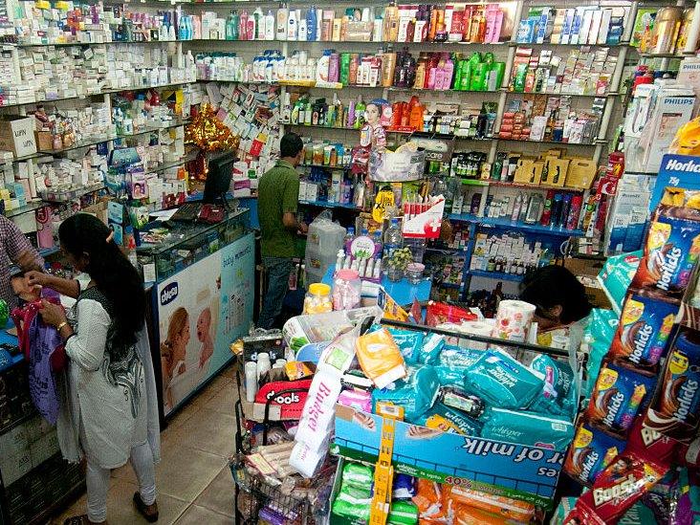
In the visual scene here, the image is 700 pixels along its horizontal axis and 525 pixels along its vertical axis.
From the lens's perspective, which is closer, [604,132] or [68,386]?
[68,386]

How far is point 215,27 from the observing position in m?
6.76

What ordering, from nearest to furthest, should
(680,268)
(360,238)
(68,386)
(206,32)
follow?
(680,268) < (68,386) < (360,238) < (206,32)

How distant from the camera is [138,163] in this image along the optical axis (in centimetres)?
589

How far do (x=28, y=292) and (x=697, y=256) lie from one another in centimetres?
328

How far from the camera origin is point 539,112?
5.97m

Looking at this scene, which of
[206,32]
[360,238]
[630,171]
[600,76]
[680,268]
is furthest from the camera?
[206,32]

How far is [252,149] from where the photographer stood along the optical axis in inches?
282

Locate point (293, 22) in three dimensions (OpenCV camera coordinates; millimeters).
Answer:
(-697, -2919, 6394)

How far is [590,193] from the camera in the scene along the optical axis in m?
5.97

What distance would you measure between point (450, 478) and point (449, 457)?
88 millimetres

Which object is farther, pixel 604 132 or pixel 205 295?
pixel 604 132

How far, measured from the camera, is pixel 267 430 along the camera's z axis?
2183mm

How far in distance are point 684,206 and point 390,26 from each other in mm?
5353

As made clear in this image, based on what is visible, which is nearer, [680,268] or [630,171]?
[680,268]

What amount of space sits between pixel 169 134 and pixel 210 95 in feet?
2.90

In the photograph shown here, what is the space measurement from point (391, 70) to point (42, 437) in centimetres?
509

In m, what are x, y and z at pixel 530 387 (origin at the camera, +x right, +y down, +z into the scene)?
(0.59, 0.41, 1.75)

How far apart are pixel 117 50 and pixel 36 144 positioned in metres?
1.57

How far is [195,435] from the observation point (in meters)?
4.37

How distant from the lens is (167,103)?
6.56 m

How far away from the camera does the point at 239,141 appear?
7184 mm

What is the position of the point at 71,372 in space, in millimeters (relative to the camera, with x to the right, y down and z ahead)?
(-1565, 617, 2895)
